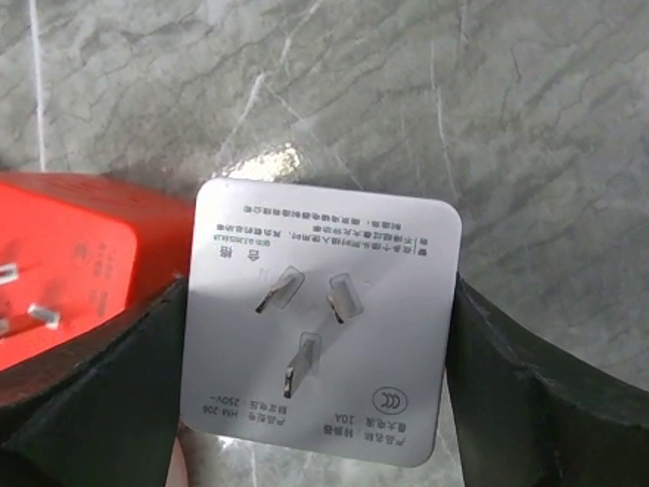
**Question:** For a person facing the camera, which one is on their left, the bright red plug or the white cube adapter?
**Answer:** The white cube adapter.

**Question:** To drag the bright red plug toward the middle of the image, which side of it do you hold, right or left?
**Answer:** Right.

